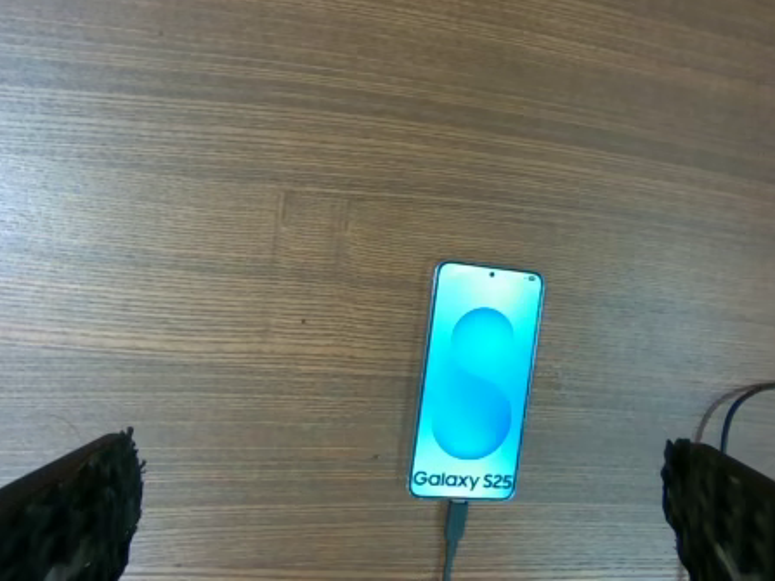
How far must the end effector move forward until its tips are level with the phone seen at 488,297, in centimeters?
Something like 23.1 cm.
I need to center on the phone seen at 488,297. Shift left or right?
For the phone seen at 488,297, it's right.
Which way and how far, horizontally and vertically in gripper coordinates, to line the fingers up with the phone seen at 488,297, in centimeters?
It's 4.5 cm to the right and 9.4 cm down in the gripper's frame.
